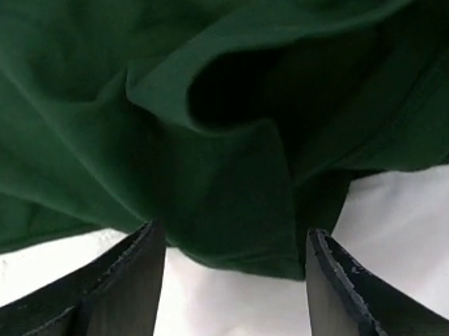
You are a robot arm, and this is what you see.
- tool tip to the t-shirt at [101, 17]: 3.9 in
